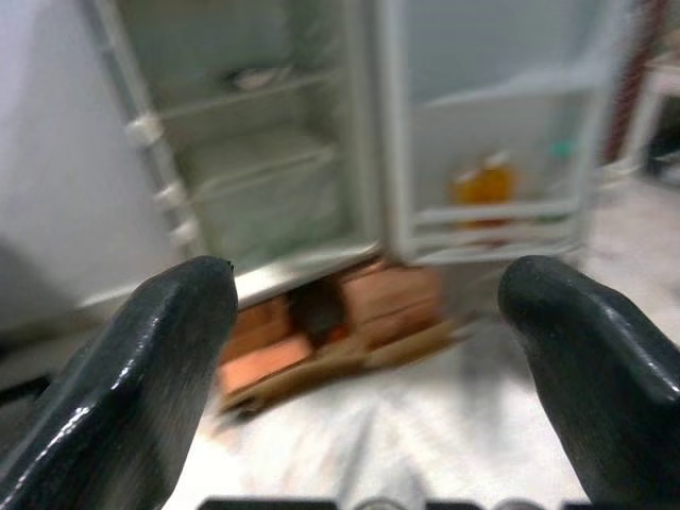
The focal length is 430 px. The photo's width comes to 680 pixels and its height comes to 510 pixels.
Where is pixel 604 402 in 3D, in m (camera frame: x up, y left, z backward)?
(-0.023, -0.041, -0.068)

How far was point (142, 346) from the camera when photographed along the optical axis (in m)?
0.063

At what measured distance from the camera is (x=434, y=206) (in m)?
0.920

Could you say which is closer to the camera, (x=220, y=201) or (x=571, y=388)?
(x=571, y=388)

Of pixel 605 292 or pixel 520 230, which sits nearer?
pixel 605 292

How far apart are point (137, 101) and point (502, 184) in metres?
0.693

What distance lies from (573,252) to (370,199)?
0.454m

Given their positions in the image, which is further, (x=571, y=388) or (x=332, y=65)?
(x=332, y=65)

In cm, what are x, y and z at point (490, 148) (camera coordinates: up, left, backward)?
(21.5, -29.9, -86.7)

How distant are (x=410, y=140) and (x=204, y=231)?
18.69 inches

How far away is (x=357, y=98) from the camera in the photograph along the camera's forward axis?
866 millimetres

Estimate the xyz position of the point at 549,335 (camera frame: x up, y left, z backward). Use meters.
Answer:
(-0.015, -0.040, -0.082)

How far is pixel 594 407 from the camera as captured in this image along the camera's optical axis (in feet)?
0.230

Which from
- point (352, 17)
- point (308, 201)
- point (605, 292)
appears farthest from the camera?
point (308, 201)

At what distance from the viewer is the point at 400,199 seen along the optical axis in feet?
2.839

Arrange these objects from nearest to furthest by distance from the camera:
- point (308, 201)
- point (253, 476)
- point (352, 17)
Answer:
point (352, 17), point (253, 476), point (308, 201)

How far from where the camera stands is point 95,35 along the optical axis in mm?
630

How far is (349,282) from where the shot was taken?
105.8 centimetres

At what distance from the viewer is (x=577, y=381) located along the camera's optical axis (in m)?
0.074

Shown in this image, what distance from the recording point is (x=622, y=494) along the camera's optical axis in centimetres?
6.6

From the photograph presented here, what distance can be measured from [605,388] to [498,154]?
0.877 metres

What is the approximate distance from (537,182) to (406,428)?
602mm

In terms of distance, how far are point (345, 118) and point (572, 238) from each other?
1.787ft
